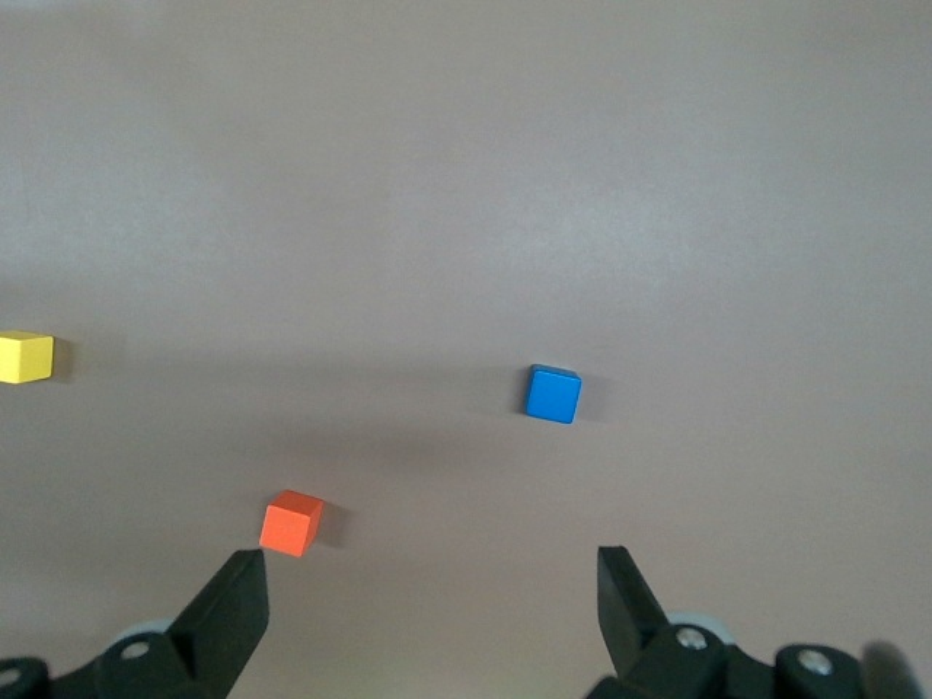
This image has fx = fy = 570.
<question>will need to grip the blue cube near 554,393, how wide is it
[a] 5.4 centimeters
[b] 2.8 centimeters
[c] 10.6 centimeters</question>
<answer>[a]</answer>
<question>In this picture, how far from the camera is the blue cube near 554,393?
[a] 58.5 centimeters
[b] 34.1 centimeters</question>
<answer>[a]</answer>
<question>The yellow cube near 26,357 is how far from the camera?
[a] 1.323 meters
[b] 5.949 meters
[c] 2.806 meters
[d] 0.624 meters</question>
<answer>[d]</answer>
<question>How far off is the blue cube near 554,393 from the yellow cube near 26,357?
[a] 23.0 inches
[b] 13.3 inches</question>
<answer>[a]</answer>
